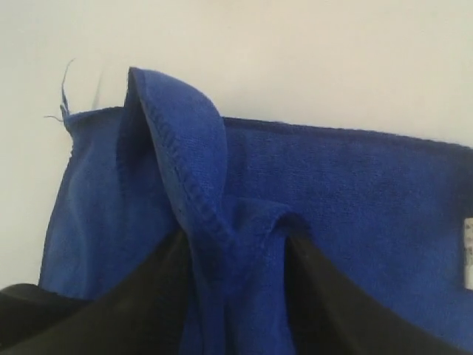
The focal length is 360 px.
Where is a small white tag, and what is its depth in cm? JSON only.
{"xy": [468, 222], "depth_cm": 14.1}
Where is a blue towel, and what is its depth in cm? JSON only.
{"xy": [383, 201], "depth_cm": 15.8}
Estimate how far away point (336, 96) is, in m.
0.183
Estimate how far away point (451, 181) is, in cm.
14.7
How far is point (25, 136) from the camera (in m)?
0.332
